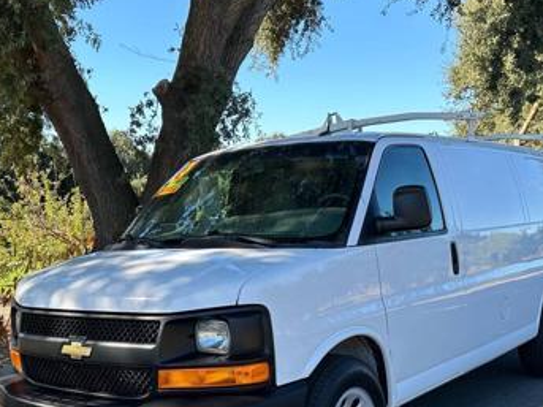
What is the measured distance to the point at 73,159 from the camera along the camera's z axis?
8.92 meters

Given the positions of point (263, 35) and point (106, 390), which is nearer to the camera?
point (106, 390)

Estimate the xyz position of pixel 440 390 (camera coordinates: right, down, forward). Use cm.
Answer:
(156, 172, 701)

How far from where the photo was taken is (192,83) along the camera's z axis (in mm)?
8823

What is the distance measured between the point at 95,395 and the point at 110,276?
65 centimetres

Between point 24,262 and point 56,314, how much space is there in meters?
11.3

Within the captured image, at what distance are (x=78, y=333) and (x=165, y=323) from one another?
64 centimetres

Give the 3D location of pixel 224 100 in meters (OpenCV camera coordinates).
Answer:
(-0.53, -1.14, 8.76)

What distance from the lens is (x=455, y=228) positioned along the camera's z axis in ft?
18.5

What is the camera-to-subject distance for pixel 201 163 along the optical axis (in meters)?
5.93

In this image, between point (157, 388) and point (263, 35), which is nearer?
point (157, 388)

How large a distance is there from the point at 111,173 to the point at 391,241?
4.80 metres

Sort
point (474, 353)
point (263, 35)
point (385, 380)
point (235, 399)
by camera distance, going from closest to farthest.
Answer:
point (235, 399) < point (385, 380) < point (474, 353) < point (263, 35)

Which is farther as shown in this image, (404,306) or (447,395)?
(447,395)

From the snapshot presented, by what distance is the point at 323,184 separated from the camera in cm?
502

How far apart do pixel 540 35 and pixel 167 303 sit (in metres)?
10.1

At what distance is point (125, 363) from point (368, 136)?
2.31 metres

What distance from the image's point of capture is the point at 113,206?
876 centimetres

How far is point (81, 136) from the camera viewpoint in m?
8.77

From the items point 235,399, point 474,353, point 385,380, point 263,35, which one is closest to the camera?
point 235,399

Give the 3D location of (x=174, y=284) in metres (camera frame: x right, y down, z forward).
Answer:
(-0.49, 0.42, 3.98)

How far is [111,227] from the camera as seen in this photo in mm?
8789

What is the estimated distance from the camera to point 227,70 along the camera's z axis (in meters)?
9.15
